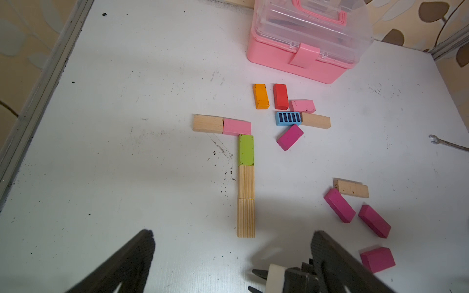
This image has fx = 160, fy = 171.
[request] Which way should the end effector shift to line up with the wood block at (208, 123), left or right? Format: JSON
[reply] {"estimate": "left"}
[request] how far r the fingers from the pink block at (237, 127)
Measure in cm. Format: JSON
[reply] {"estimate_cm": 25.8}
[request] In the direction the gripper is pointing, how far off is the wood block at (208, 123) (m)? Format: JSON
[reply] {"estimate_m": 0.250}
